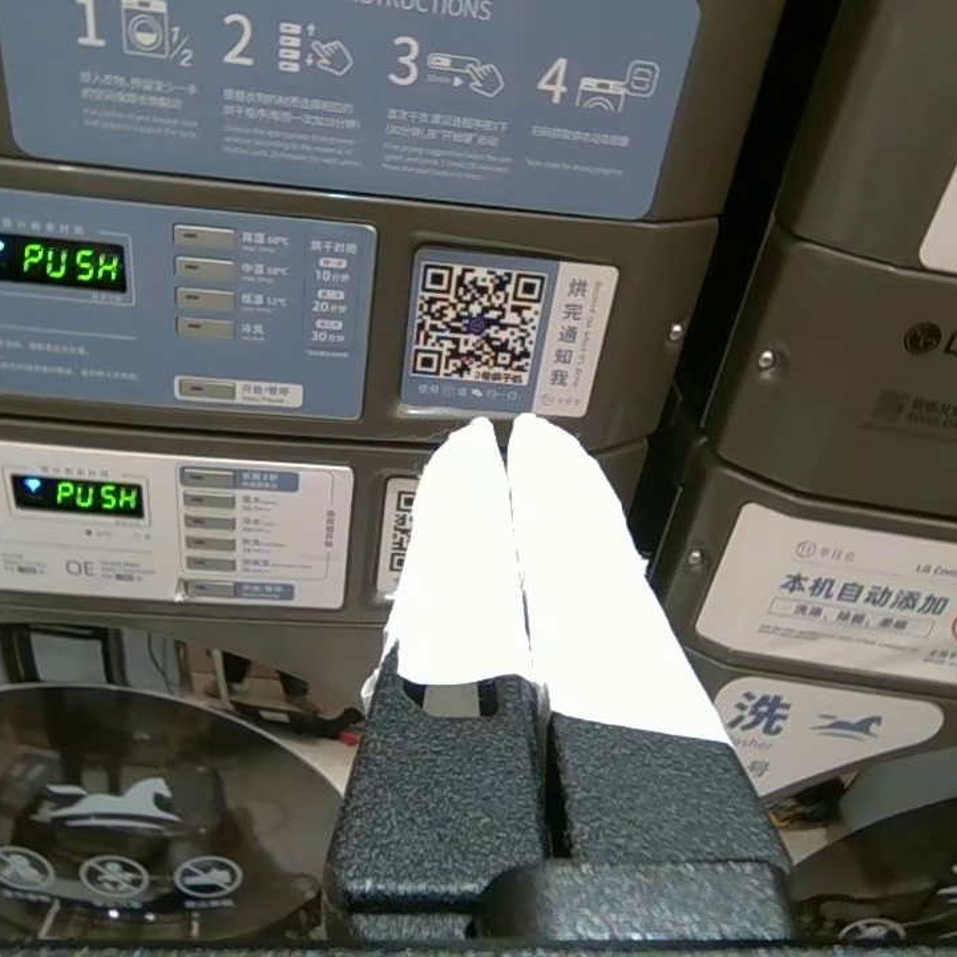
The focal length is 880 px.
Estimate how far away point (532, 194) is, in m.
0.399
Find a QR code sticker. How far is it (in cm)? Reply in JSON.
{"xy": [480, 324], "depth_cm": 43.7}
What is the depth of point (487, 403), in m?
0.463
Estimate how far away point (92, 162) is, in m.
0.378
